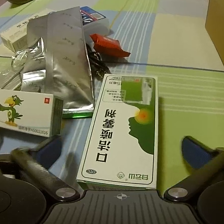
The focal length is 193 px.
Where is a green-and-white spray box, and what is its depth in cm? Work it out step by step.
Position in the image: (122, 132)
Edges: (90, 126), (158, 133)
Span in the image = √((158 − 90)² + (133 − 126)²) = 68 px
Actual span ≈ 5.5 cm
Distance from the camera = focal length × actual span ÷ span in the image = 193 × 5.5 ÷ 68 = 15.6 cm
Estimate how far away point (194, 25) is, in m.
0.33
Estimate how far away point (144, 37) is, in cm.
30.6
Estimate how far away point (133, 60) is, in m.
0.26
